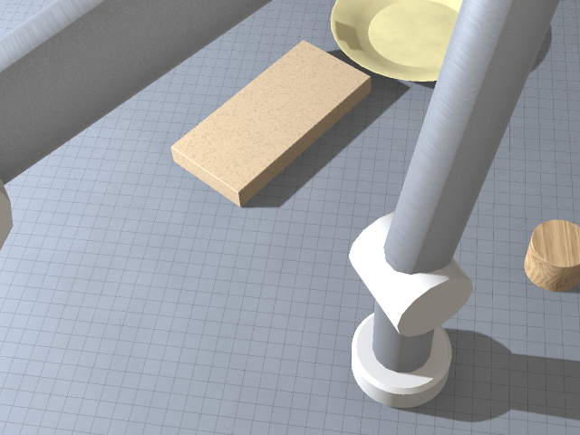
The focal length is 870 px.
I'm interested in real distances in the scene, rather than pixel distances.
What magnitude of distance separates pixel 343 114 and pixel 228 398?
37.0 cm

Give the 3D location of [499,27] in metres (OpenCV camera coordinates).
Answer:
(0.117, -0.106, 0.490)

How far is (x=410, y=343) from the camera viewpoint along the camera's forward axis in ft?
2.38

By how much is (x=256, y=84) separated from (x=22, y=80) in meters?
0.67

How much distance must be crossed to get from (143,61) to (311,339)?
1.666 feet

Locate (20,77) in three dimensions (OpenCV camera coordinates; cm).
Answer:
(-11.1, -5.8, 35.6)

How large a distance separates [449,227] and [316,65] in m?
0.46

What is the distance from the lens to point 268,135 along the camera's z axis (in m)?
0.96

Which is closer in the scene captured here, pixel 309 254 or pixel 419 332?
pixel 419 332

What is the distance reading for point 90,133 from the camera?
3.322 feet

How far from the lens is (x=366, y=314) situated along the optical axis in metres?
0.85

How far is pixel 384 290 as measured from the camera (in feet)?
2.18

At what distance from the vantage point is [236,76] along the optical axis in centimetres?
105.8

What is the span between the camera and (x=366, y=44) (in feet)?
3.51

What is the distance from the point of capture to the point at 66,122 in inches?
14.51

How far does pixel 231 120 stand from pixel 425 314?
0.40 meters

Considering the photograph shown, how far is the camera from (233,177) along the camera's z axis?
0.93 meters

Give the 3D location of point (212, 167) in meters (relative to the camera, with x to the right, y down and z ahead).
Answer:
(-0.084, -0.054, 0.938)

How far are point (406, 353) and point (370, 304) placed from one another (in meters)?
0.12
